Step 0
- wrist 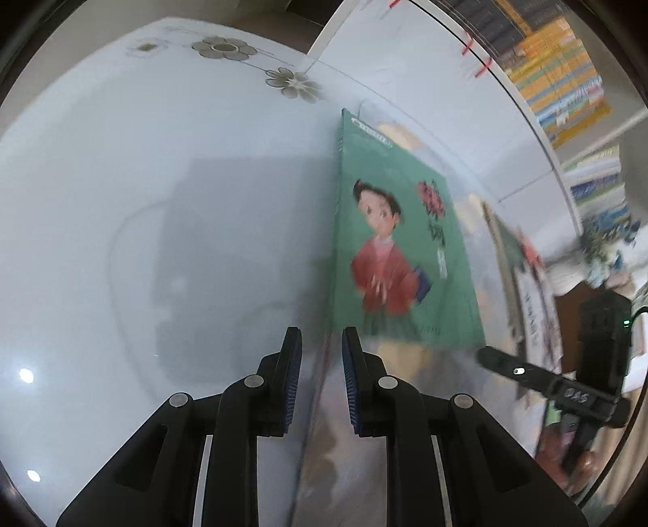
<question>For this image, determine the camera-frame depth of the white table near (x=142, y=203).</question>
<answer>approximately 11.5 centimetres</answer>
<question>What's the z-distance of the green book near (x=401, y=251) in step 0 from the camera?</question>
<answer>approximately 18.2 centimetres</answer>
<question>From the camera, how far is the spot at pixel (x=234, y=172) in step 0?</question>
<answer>approximately 15.0 centimetres</answer>
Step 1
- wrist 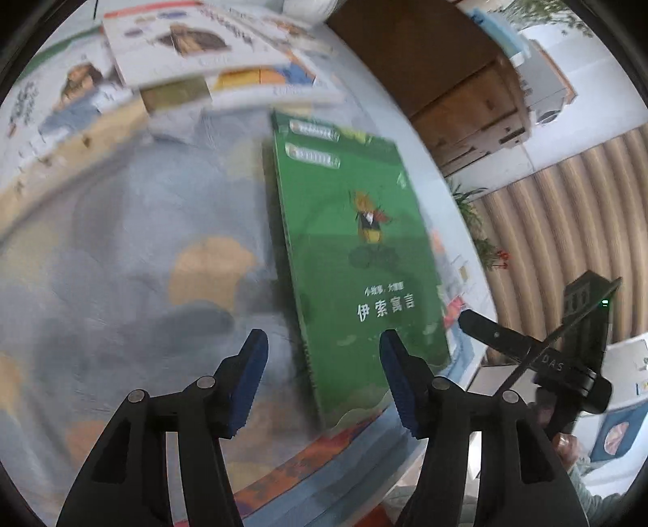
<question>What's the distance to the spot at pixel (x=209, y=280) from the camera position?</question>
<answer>approximately 14.1 centimetres</answer>
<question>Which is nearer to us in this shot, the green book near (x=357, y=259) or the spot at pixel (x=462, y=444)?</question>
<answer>the spot at pixel (x=462, y=444)</answer>
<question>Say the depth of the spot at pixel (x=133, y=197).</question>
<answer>approximately 12.2 centimetres</answer>
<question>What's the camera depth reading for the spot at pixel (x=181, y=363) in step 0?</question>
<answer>approximately 10.1 centimetres</answer>
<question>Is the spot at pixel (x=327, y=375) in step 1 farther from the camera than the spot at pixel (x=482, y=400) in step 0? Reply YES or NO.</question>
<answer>NO</answer>
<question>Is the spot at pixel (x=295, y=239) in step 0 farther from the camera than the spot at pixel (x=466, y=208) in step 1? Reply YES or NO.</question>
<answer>NO</answer>
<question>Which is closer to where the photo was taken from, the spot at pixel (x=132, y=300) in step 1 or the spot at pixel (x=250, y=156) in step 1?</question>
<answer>the spot at pixel (x=132, y=300) in step 1</answer>
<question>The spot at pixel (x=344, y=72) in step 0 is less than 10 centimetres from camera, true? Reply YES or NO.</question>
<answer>NO</answer>
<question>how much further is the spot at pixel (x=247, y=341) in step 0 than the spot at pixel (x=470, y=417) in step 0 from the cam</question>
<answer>approximately 6.4 centimetres</answer>
